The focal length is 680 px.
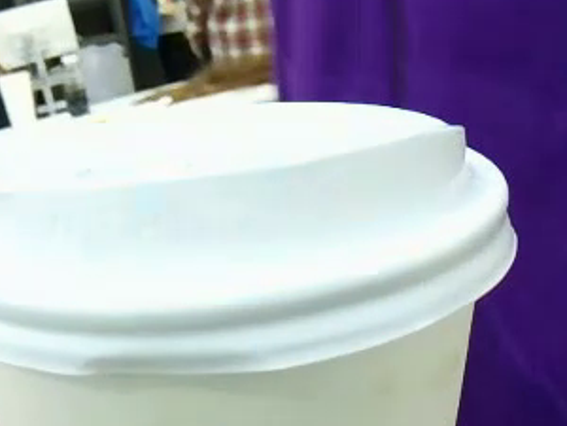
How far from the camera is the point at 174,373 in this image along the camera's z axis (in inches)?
2.58

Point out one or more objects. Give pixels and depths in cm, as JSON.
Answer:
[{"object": "white dome lid", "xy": [216, 235], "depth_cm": 6.5}]

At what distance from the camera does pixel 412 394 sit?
79 millimetres

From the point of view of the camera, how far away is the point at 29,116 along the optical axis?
185.4cm

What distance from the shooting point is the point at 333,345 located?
0.216 feet

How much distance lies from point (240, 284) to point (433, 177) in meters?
0.026

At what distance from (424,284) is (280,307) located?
0.017 m

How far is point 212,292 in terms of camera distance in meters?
0.063

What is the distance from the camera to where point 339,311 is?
6.6cm

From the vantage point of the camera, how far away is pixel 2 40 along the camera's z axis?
4346mm

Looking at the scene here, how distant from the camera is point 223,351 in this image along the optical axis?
63mm

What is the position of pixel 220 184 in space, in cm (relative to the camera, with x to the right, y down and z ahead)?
(-0.6, -0.3, 6.4)

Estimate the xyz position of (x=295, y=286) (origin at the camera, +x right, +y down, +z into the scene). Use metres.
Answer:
(0.001, 0.007, 0.064)
